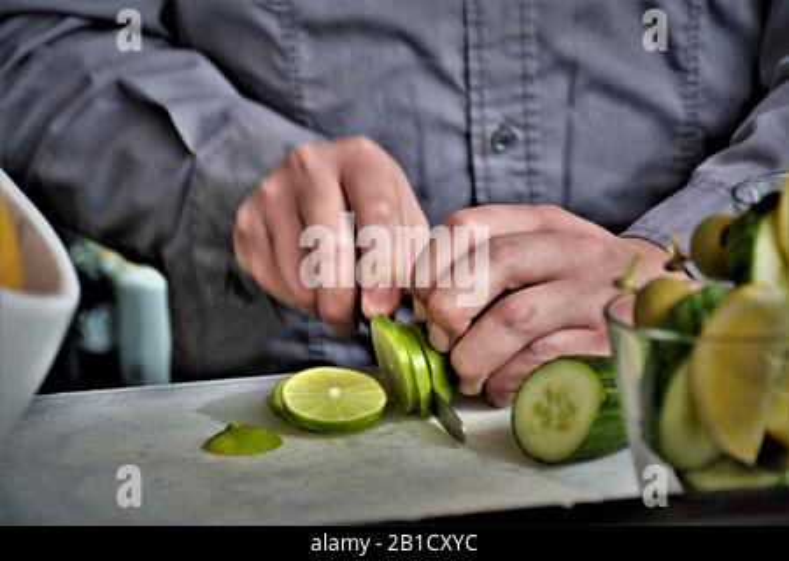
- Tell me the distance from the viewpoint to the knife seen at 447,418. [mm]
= 897
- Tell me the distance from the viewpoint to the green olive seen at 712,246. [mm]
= 802
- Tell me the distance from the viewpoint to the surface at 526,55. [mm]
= 1145
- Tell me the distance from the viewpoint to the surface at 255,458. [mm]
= 879
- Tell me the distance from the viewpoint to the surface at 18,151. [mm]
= 1209
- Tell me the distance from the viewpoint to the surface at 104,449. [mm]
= 898
